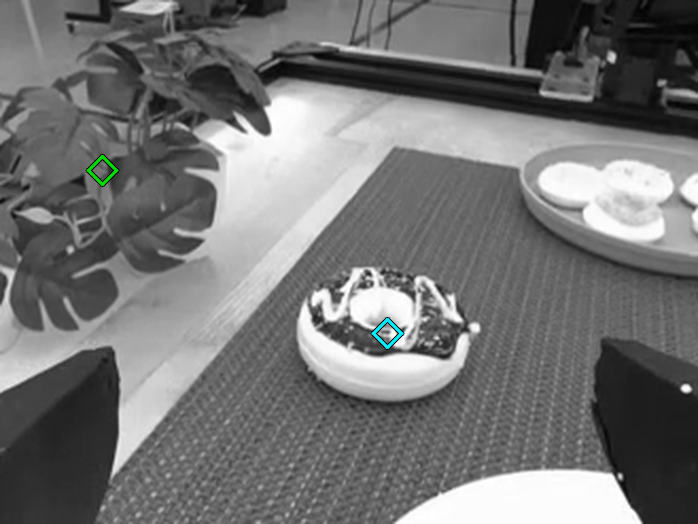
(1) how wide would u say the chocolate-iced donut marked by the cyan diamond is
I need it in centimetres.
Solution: 8.1
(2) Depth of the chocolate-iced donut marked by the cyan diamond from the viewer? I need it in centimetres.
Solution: 31.7
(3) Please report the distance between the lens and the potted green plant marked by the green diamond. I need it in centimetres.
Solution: 34.9
